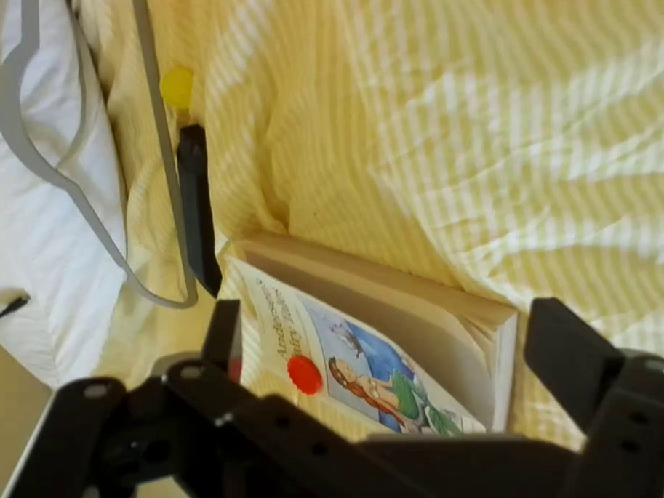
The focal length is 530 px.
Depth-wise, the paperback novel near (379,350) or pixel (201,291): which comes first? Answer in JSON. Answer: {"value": "paperback novel near (379,350)"}
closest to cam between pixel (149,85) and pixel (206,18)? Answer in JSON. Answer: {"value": "pixel (206,18)"}
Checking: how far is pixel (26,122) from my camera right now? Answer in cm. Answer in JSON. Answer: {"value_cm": 45.0}
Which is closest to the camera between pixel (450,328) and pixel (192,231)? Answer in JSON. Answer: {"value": "pixel (450,328)"}
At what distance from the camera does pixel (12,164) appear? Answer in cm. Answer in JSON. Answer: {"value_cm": 46.7}
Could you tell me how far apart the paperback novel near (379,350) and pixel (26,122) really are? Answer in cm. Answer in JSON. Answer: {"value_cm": 36.5}
